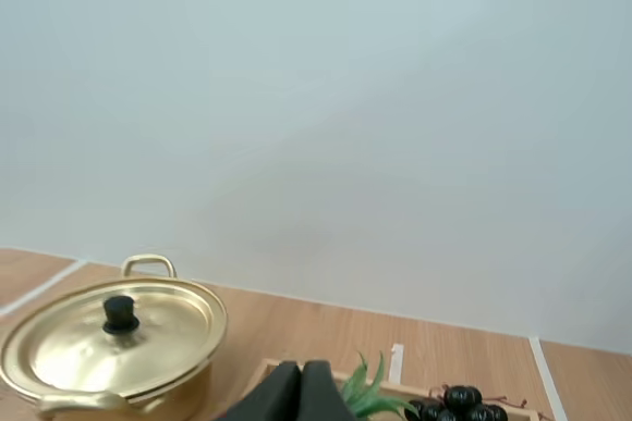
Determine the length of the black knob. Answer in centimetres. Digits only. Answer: 3.1
